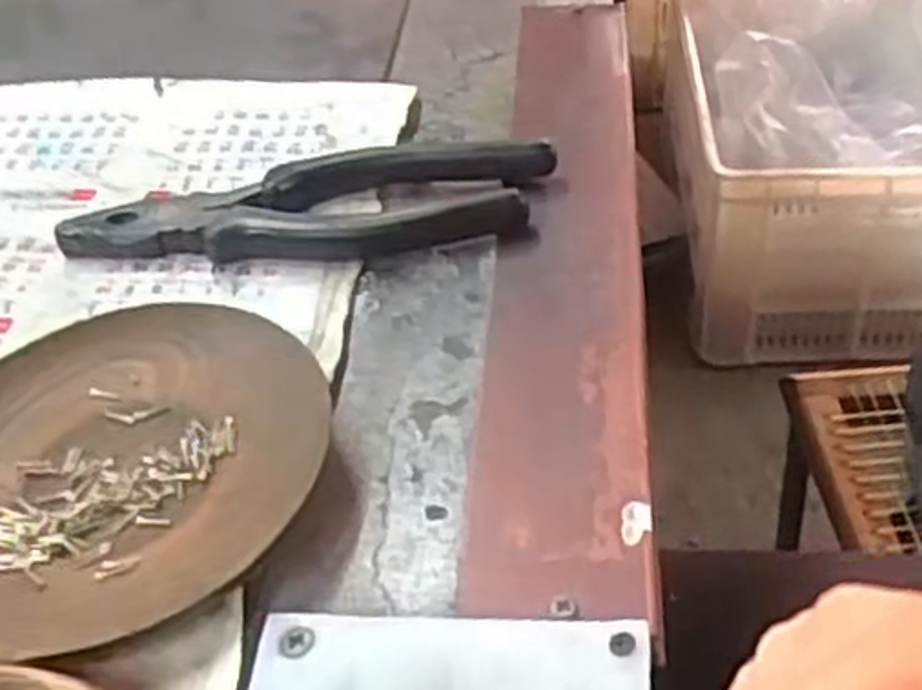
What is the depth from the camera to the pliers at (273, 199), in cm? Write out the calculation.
Opposite edges: (53, 232), (556, 170)
Real size across the line of sight ~ 18.0 cm
Size in pixels = sqrt((556 - 53)**2 + (232 - 170)**2) = 507 px
Focal length ~ 1160 px
Distance from the camera = focal length * real size / size in pixels = 1160 * 18.0 / 507 = 41.2 cm
